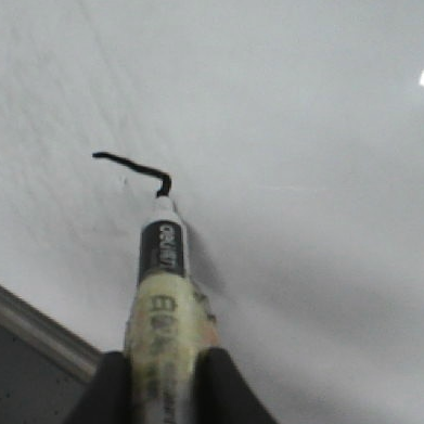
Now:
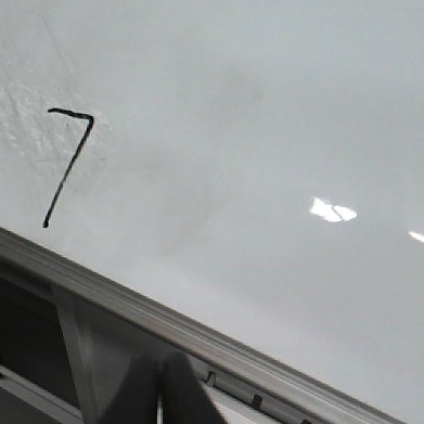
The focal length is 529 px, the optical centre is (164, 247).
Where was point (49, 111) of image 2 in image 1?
[95, 156]
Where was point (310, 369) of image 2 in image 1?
out of view
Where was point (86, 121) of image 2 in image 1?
[157, 182]
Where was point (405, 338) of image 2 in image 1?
out of view
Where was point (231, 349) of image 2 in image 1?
out of view
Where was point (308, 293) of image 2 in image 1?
out of view
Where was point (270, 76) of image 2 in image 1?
out of view
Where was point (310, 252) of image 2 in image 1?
out of view
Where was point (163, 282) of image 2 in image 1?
out of view
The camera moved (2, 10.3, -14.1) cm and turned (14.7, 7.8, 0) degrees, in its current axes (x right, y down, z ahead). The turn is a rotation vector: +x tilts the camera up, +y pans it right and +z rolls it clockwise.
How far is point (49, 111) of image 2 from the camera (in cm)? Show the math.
Same point in image 1: (95, 156)
Lens distortion: small
Without the rotation = (95, 156) rotated by (-14.7, -7.8, 0) degrees = (21, 292)
Shift in y = 292 - 111 = 181 px
Pixels from centre = 292 - 247 = 45 px
Depth = (focal length × move down - pixels from centre × move ahead) / shift = (529 × 10.3 - 45 × (-14.1)) / 181 = (5448.7 - (-634.5)) / 181 = 6083.2 / 181 = 33.6 cm
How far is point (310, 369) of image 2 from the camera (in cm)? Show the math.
Same point in image 1: out of view, so can't triangulate
Depth ≈ 29.2 cm
